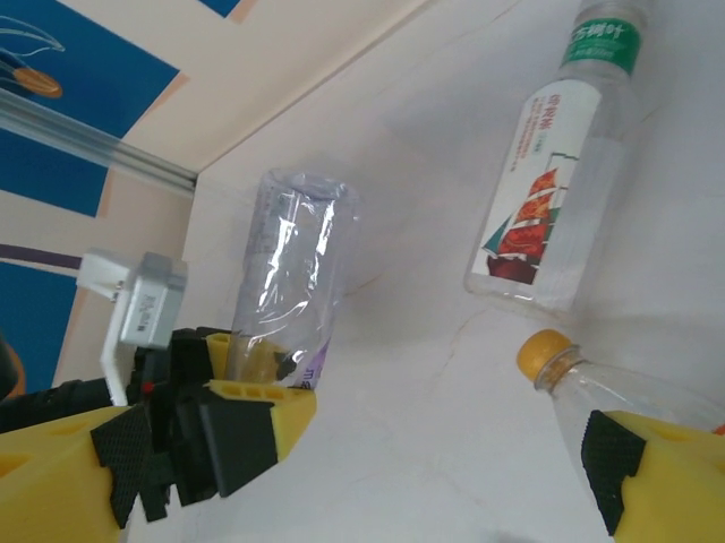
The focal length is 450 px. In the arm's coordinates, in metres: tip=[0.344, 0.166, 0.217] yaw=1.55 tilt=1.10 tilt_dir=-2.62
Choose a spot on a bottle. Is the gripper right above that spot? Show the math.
Bottle: pixel (300, 242)
Where the gripper would land: (646, 447)
Gap right in the image ≈ -0.103 m
Gap up in the image ≈ 0.101 m
Image right, in the arm's axes = (cos(yaw), sin(yaw)) = (cos(1.55), sin(1.55)) = (0.021, 1.000)
Image up, in the arm's axes = (-sin(yaw), cos(yaw)) = (-1.000, 0.021)
Move = gap right × image right + gap up × image up = -0.103 × (0.021, 1.000) + 0.101 × (-1.000, 0.021) = (-0.103, -0.101) m
New position = tip + move = (0.344, 0.166) + (-0.103, -0.101) = (0.241, 0.065) m
Length of the move = √((-0.103)² + (-0.101)²) = 0.144 m
Lined up (within 0.02 m)? 0.144 ≥ 0.02, so no
